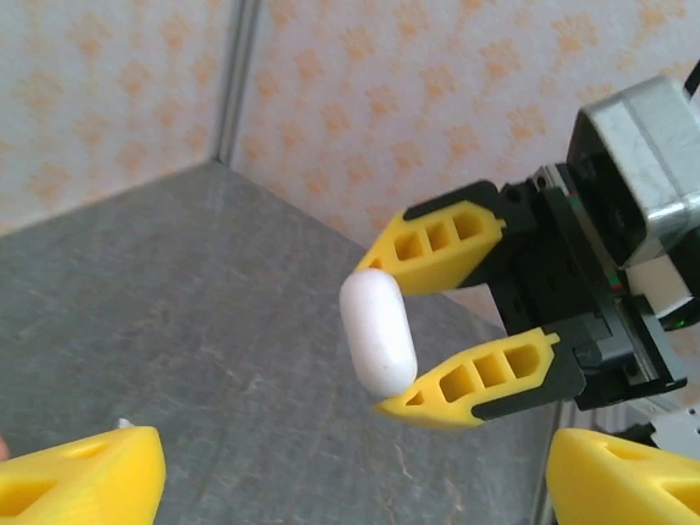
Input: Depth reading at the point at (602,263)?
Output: 17.6 cm.
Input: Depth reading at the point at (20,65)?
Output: 54.0 cm.
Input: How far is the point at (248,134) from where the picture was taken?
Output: 90.4 cm.
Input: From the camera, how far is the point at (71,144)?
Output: 64.8 cm.
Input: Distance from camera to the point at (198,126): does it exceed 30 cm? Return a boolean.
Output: True
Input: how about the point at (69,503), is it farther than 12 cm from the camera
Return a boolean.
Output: False
